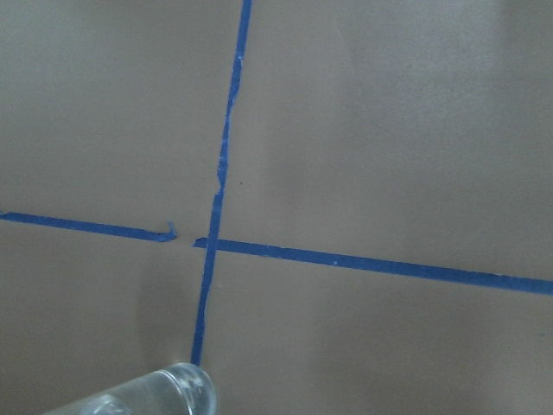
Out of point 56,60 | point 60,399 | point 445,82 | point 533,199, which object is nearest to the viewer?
point 533,199

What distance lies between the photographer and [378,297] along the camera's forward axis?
314 millimetres

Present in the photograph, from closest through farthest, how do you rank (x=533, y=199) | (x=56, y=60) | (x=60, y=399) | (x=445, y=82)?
1. (x=533, y=199)
2. (x=445, y=82)
3. (x=60, y=399)
4. (x=56, y=60)

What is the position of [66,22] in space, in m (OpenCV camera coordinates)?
(-0.240, -0.209, 0.454)

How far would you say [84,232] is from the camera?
40.9 cm

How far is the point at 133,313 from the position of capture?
0.380 meters

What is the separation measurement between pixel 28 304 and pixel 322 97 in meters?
0.369

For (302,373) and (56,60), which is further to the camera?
(56,60)

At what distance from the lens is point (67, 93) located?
1.444 feet

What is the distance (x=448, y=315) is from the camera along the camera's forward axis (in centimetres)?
29.8

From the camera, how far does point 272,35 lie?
37.2 cm

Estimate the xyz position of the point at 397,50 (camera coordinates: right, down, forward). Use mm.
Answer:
(100, -130, 335)

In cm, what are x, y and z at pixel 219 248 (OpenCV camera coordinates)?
(-5.3, 3.8, 36.1)

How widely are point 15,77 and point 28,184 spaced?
0.443 ft

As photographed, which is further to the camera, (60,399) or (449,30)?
(60,399)

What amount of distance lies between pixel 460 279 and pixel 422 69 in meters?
0.170

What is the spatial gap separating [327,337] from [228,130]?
0.668 feet

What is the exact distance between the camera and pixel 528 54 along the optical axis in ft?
0.997

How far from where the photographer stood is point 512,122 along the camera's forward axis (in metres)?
0.301

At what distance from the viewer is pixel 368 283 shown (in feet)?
1.043

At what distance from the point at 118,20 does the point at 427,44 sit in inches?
12.58

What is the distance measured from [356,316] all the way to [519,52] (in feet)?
0.788
